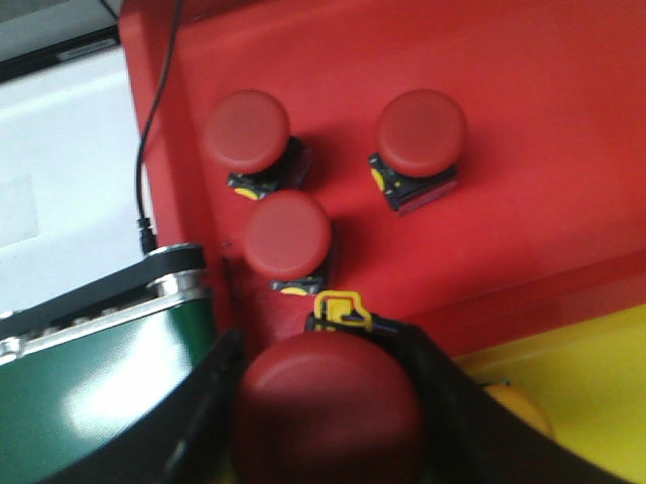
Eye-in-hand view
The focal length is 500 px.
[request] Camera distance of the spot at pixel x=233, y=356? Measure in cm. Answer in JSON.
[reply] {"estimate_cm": 9.8}
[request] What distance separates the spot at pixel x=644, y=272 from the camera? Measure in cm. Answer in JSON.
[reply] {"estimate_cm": 23.0}
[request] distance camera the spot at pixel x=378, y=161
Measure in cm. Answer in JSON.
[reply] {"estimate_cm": 24.6}
